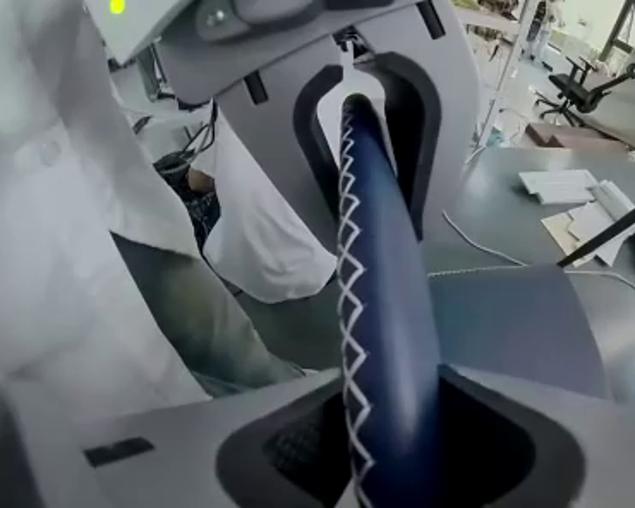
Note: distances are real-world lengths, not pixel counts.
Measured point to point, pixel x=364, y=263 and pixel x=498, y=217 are 1247 millimeters apart.
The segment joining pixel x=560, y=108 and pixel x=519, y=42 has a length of 2200 millimeters.
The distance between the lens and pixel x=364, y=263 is 85 millimeters.
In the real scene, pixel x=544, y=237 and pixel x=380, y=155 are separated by 1292 millimeters, point to point.
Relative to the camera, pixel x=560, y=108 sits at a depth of 1814 millimeters.
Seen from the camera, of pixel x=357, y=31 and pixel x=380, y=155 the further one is pixel x=380, y=155.
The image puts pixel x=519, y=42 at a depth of 727 millimeters.
